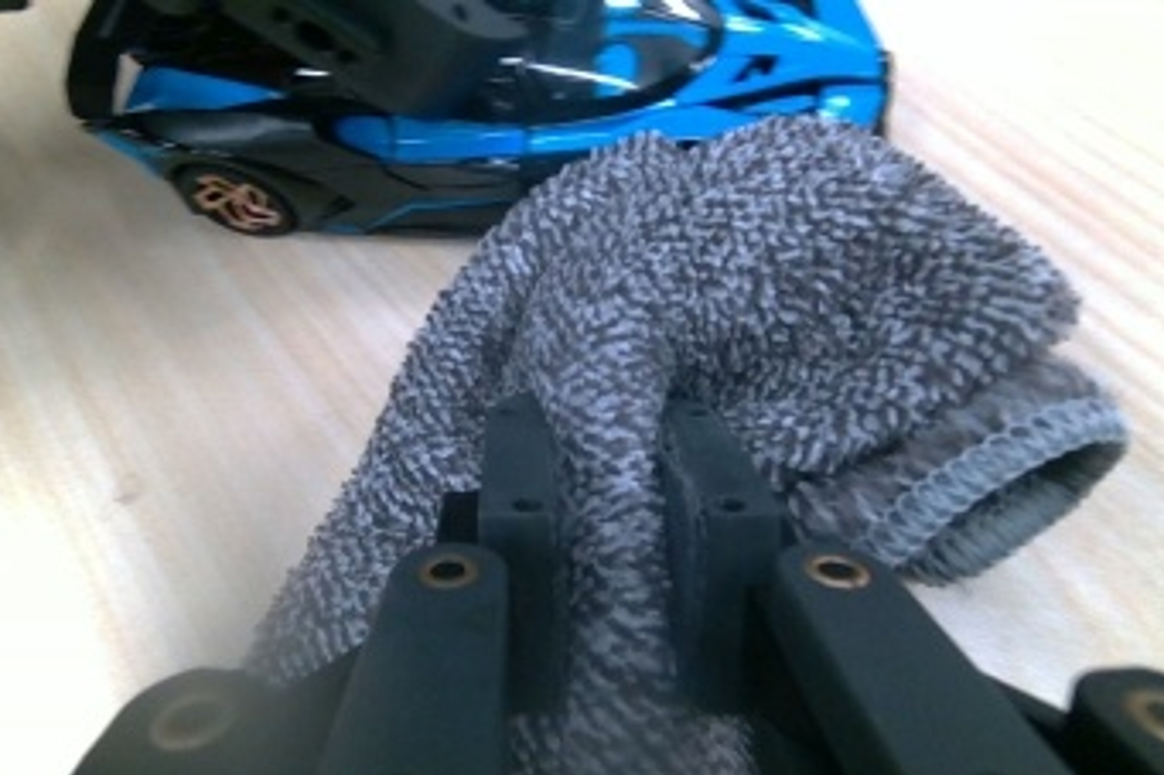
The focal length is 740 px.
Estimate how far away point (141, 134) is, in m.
0.133
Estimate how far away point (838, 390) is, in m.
0.081
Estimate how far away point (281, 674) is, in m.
0.085
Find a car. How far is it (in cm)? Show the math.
Pixel: (278, 148)
Endpoints: (80, 117), (882, 117)
Span in the image = 882 - 80 = 802 px
Actual span ~ 14.0 cm
Depth = focal length * actual span / span in the image = 740 * 14.0 / 802 = 12.9 cm
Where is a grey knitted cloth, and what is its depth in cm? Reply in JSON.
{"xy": [759, 274], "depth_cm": 8.4}
